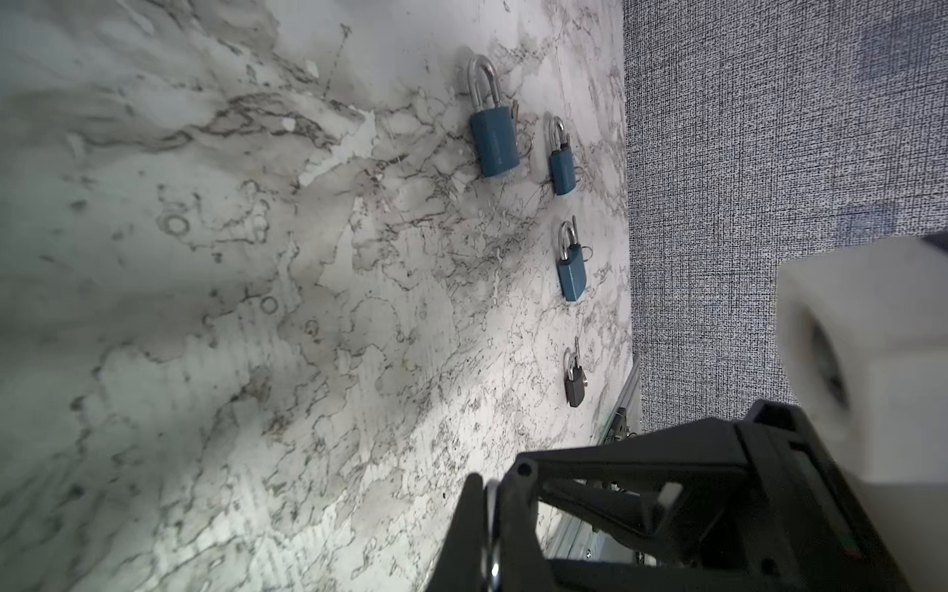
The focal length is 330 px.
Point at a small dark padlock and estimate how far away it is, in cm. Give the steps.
Location: (577, 383)
Endpoints: (576, 337), (576, 406)
Apparent size = 406 - 337 = 69 px
Real size ≈ 7.0 cm
Depth = focal length × real size / apparent size = 330 × 7.0 / 69 = 33.5 cm
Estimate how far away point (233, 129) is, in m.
0.100
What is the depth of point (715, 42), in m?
0.570
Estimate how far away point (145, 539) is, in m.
0.085
